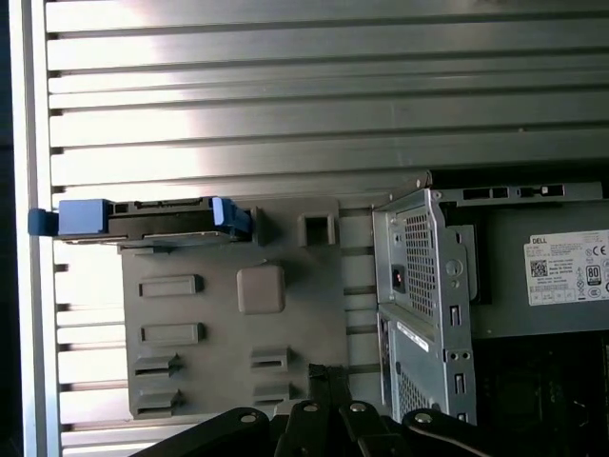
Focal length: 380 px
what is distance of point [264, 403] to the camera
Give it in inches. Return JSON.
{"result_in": 13.9}

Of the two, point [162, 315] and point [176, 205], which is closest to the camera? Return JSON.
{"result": "point [176, 205]"}

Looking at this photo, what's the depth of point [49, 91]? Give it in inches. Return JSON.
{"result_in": 15.1}

